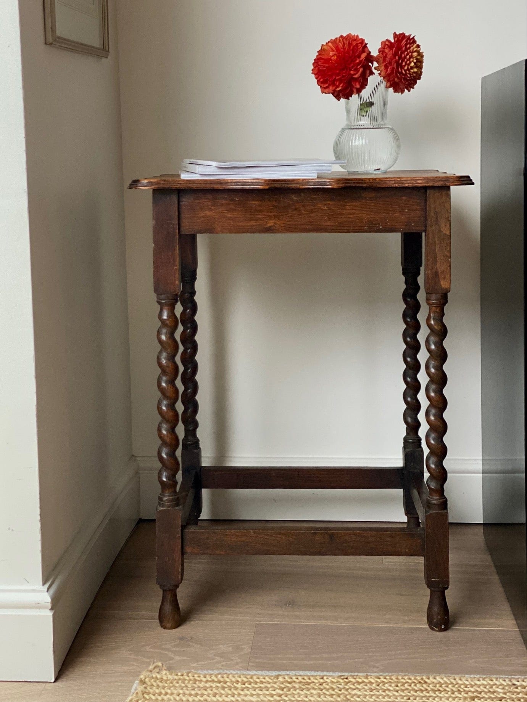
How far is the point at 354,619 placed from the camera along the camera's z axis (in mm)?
1421

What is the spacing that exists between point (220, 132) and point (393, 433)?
2.69ft

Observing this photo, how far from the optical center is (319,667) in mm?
1255

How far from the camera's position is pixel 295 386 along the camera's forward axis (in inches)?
72.7

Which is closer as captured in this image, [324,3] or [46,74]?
[46,74]

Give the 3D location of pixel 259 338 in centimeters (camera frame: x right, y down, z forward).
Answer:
(-1, -3, 184)

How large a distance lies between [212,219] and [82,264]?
0.31 meters

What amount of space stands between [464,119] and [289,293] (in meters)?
0.56

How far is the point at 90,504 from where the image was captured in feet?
5.03

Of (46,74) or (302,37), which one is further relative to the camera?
(302,37)

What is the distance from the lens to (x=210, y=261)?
1823 mm

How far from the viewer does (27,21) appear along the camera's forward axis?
1177mm

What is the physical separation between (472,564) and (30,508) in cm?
94

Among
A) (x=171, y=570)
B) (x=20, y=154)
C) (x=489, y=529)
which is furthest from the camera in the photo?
(x=489, y=529)

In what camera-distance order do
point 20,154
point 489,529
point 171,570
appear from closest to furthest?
point 20,154, point 171,570, point 489,529

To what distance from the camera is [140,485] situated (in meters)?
1.90

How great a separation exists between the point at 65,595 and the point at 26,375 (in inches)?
15.5

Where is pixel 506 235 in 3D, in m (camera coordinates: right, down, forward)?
(0.46, -0.22, 1.46)

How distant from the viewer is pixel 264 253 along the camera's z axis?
1.82 meters

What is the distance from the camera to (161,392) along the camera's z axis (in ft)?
4.47

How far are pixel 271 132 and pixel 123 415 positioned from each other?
748mm

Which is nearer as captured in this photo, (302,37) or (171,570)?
(171,570)

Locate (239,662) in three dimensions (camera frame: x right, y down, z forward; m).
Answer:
(-0.04, 0.52, 1.27)
